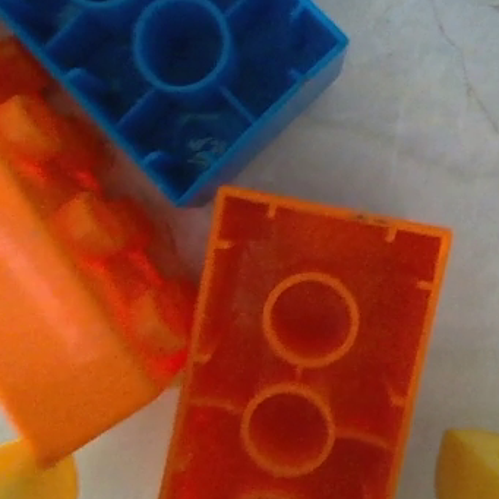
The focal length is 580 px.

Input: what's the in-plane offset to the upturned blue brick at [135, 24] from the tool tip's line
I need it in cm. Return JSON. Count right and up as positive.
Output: {"right_cm": -1.8, "up_cm": 6.4}
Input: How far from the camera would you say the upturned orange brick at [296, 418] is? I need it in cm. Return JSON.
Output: {"answer_cm": 8.5}
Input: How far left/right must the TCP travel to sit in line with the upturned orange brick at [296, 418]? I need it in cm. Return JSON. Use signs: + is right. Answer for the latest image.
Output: {"right_cm": 0.6}
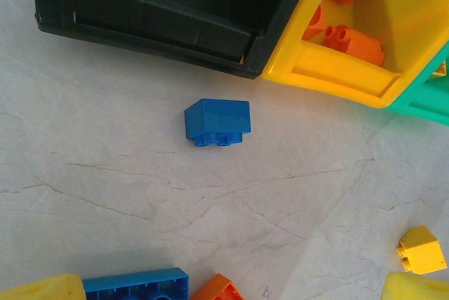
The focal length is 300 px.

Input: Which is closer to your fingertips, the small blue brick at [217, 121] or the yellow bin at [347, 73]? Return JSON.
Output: {"answer": "small blue brick"}
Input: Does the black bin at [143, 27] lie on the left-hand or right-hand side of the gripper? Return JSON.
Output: {"answer": "left"}
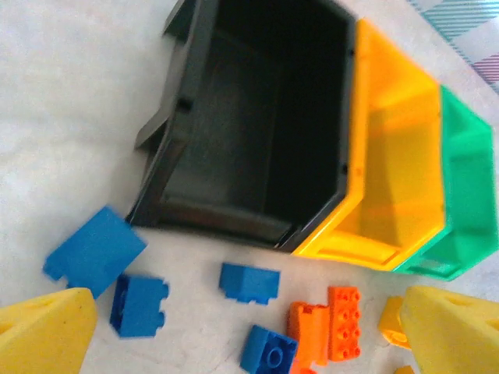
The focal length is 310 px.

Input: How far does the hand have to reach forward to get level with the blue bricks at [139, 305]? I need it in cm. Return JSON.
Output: {"answer_cm": 5.2}
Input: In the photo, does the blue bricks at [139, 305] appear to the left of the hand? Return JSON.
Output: {"answer": true}
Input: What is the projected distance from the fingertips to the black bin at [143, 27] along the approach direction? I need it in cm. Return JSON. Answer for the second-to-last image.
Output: {"answer_cm": 10.0}
